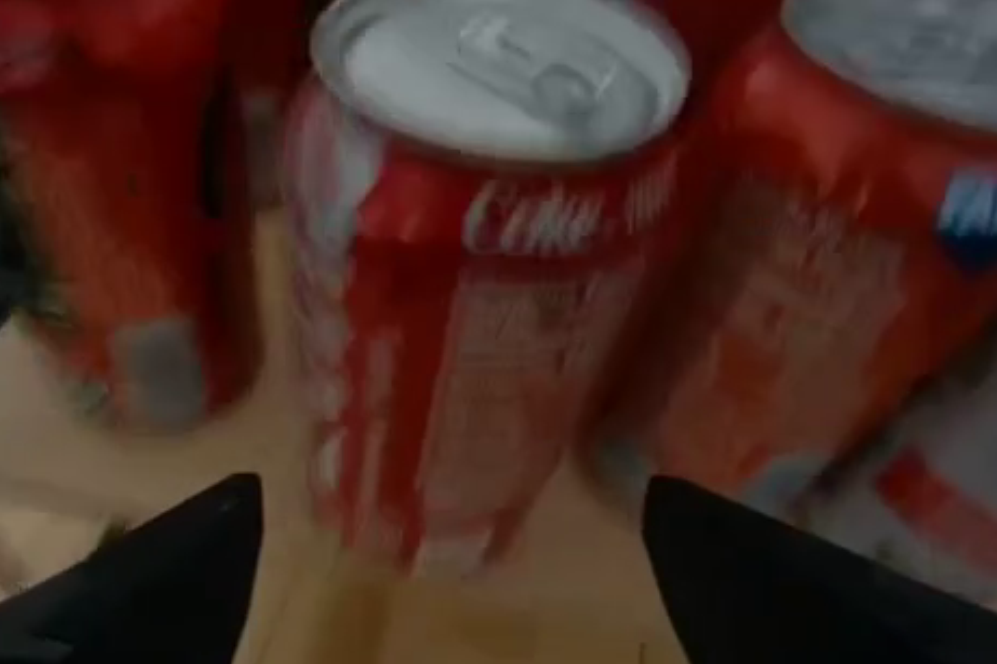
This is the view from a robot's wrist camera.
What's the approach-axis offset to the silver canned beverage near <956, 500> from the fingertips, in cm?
4.4 centimetres from the fingertips.
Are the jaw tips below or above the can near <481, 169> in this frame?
In the frame, the jaw tips are below the can near <481, 169>.
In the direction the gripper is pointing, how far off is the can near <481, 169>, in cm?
Looks like 1.6 centimetres.
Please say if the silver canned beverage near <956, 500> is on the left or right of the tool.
Should be right.
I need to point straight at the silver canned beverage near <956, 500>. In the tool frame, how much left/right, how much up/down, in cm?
It's 11.8 centimetres right and 2.2 centimetres down in the gripper's frame.
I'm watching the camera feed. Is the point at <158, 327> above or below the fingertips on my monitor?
The point at <158, 327> appears above the fingertips in the image.
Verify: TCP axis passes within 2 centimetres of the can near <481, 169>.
nope
